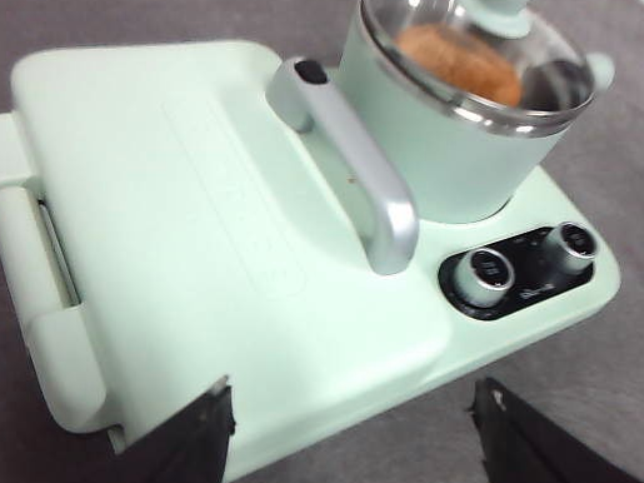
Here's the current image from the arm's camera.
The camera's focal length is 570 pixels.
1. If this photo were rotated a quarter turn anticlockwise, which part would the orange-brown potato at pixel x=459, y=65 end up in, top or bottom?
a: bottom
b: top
b
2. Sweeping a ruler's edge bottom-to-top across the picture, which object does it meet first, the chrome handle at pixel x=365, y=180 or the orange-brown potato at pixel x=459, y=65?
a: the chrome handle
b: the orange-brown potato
a
